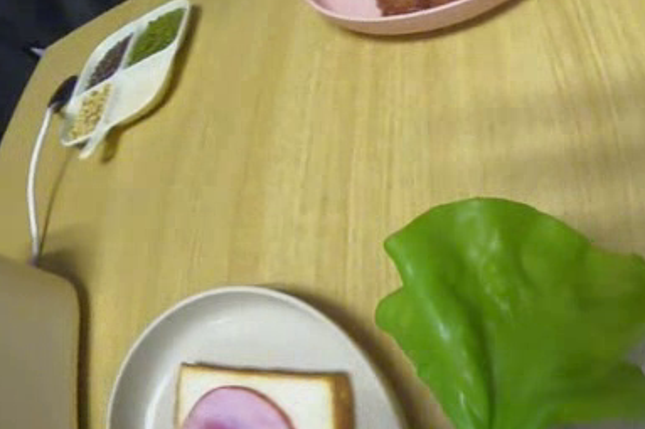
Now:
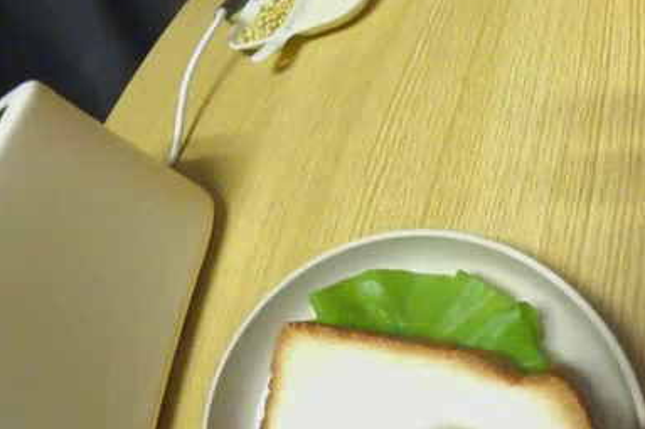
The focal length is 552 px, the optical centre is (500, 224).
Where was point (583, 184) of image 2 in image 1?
[340, 227]
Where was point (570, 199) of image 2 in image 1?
[331, 242]
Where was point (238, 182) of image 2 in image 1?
[90, 268]
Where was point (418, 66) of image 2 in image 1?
[209, 142]
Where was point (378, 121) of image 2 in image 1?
[185, 197]
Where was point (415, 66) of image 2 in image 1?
[206, 143]
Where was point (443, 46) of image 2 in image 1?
[226, 121]
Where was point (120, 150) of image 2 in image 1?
out of view
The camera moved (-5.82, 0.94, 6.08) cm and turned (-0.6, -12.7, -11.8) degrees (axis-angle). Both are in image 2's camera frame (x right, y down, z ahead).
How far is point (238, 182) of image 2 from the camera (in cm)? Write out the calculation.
Same point in image 1: (90, 268)
Lens distortion: too large to triangulate
Estimated depth ≈ 34.8 cm
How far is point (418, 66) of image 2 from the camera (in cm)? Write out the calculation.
Same point in image 1: (209, 142)
Lens distortion: too large to triangulate
Estimated depth ≈ 33.5 cm
